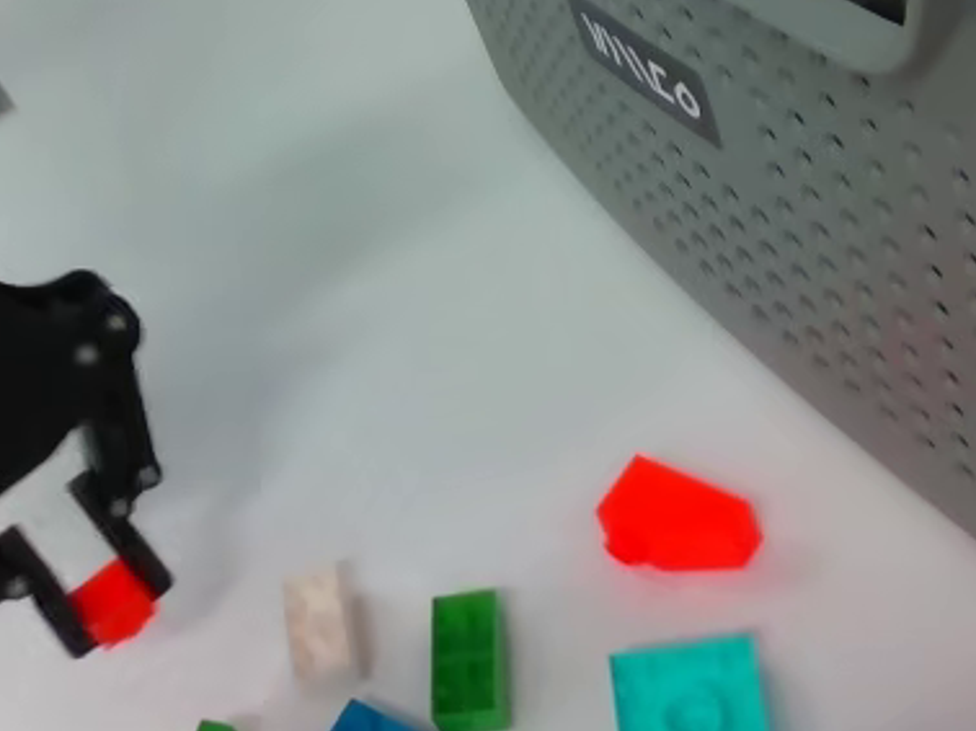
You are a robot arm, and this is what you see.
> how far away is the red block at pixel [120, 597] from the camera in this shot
It's roughly 39.4 centimetres from the lens.
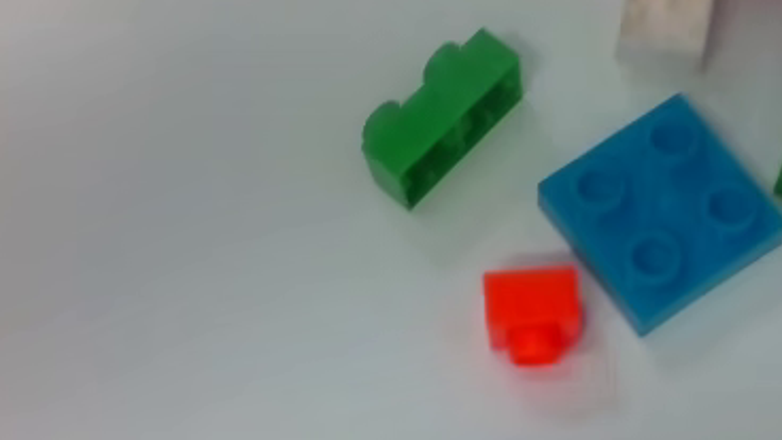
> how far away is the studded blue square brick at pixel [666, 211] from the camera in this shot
It's roughly 21.1 centimetres from the lens.
